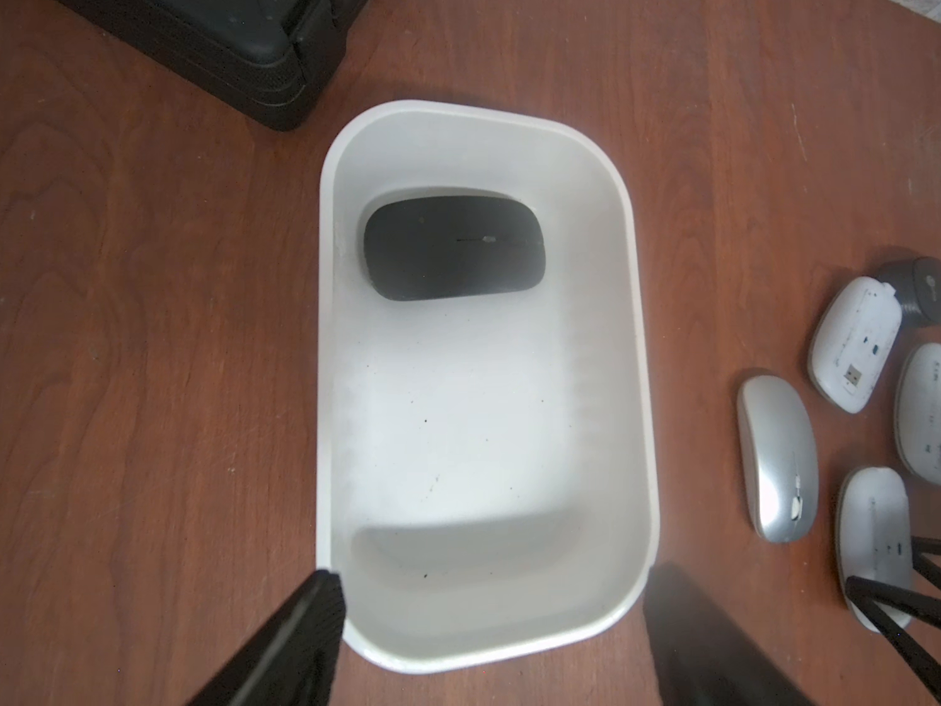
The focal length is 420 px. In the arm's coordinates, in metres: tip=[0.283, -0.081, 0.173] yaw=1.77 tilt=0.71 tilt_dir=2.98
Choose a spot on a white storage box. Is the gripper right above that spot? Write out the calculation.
White storage box: at (489, 526)
Going straight down, the gripper lands at: (419, 484)
Offset right in the image ~ 0.042 m
Offset up in the image ~ -0.024 m
Image right, in the arm's axes = (cos(yaw), sin(yaw)) = (cos(1.77), sin(1.77)) = (-0.198, 0.980)
Image up, in the arm's axes = (-sin(yaw), cos(yaw)) = (-0.980, -0.198)
Move = offset right * image right + offset up * image up = 0.042 * (-0.198, 0.980) + (-0.024) * (-0.980, -0.198) = (0.015, 0.046) m
New position = tip + move = (0.283, -0.081) + (0.015, 0.046) = (0.298, -0.035) m
Length of the move = sqrt(0.015**2 + 0.046**2) = 0.048 m
Lined up (within 0.02 m)? 0.048 >= 0.02, so no
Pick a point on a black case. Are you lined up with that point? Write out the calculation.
Black case: at (241, 16)
Going straight down, the gripper lands at: (419, 484)
Offset right in the image ~ -0.095 m
Offset up in the image ~ 0.203 m
Image right, in the arm's axes = (cos(yaw), sin(yaw)) = (cos(1.77), sin(1.77)) = (-0.198, 0.980)
Image up, in the arm's axes = (-sin(yaw), cos(yaw)) = (-0.980, -0.198)
Move = offset right * image right + offset up * image up = -0.095 * (-0.198, 0.980) + 0.203 * (-0.980, -0.198) = (-0.180, -0.133) m
New position = tip + move = (0.283, -0.081) + (-0.180, -0.133) = (0.103, -0.214) m
Length of the move = sqrt((-0.180)**2 + (-0.133)**2) = 0.224 m
Lined up (within 0.02 m)? 0.224 >= 0.02, so no
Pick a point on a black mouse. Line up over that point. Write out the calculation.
Black mouse: at (447, 247)
Going straight down, the gripper lands at: (419, 484)
Offset right in the image ~ 0.008 m
Offset up in the image ~ 0.125 m
Image right, in the arm's axes = (cos(yaw), sin(yaw)) = (cos(1.77), sin(1.77)) = (-0.198, 0.980)
Image up, in the arm's axes = (-sin(yaw), cos(yaw)) = (-0.980, -0.198)
Move = offset right * image right + offset up * image up = 0.008 * (-0.198, 0.980) + 0.125 * (-0.980, -0.198) = (-0.124, -0.017) m
New position = tip + move = (0.283, -0.081) + (-0.124, -0.017) = (0.159, -0.098) m
Length of the move = sqrt((-0.124)**2 + (-0.017)**2) = 0.125 m
Lined up before the move (within 0.02 m)? 0.125 >= 0.02, so no
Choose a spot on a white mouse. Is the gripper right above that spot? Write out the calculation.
White mouse: at (774, 420)
Going straight down, the gripper lands at: (419, 484)
Offset right in the image ~ 0.251 m
Offset up in the image ~ 0.034 m
Image right, in the arm's axes = (cos(yaw), sin(yaw)) = (cos(1.77), sin(1.77)) = (-0.198, 0.980)
Image up, in the arm's axes = (-sin(yaw), cos(yaw)) = (-0.980, -0.198)
Move = offset right * image right + offset up * image up = 0.251 * (-0.198, 0.980) + 0.034 * (-0.980, -0.198) = (-0.083, 0.239) m
New position = tip + move = (0.283, -0.081) + (-0.083, 0.239) = (0.200, 0.158) m
Length of the move = sqrt((-0.083)**2 + 0.239**2) = 0.253 m
Lined up (within 0.02 m)? 0.253 >= 0.02, so no
